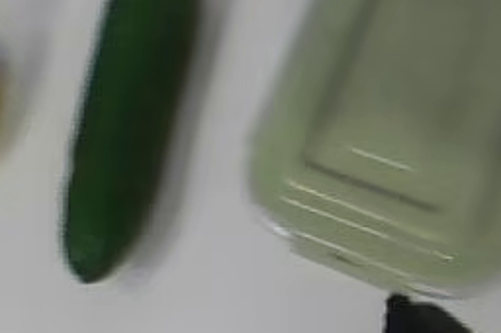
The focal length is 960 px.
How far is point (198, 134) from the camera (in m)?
0.443
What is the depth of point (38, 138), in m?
0.469
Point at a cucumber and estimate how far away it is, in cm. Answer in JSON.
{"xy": [132, 95], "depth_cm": 41.9}
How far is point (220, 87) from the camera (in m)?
0.449
